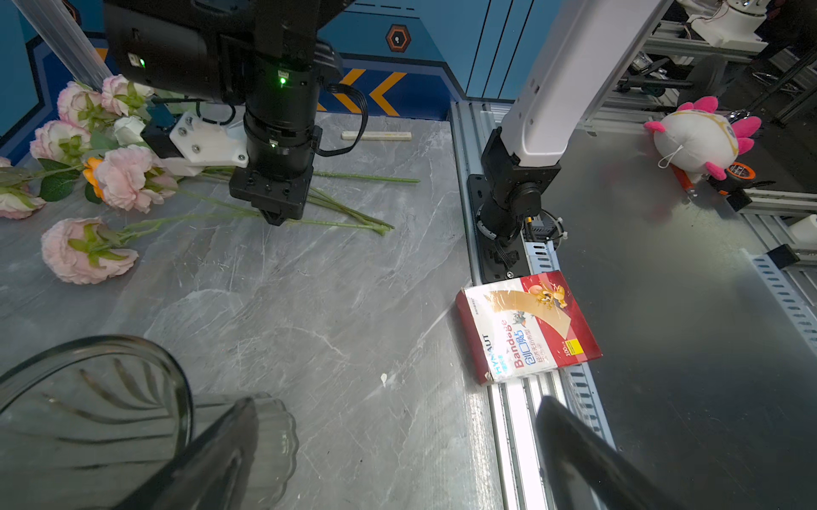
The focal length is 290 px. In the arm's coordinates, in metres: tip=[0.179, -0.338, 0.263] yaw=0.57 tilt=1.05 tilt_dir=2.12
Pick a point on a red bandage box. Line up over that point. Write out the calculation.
Red bandage box: at (530, 326)
Where the gripper would land: (383, 440)
Offset right in the image ≈ 0.168 m
Offset up in the image ≈ 0.104 m
Image right, in the arm's axes = (cos(yaw), sin(yaw)) = (cos(0.57), sin(0.57)) = (0.842, 0.540)
Image up, in the arm's axes = (-sin(yaw), cos(yaw)) = (-0.540, 0.842)
Move = offset right · image right + offset up · image up = 0.168 · (0.842, 0.540) + 0.104 · (-0.540, 0.842) = (0.085, 0.178) m
Target = tip + move = (0.179, -0.338) + (0.085, 0.178) = (0.264, -0.160) m
Length of the move = √(0.085² + 0.178²) = 0.197 m
Lined up to begin with (within 0.02 m)? 0.197 ≥ 0.02, so no
